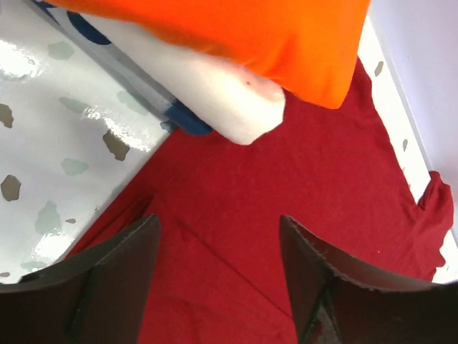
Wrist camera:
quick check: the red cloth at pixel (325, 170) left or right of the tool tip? Right
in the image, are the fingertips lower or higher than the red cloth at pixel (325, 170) Lower
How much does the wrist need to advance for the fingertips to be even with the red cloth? 0.114 m
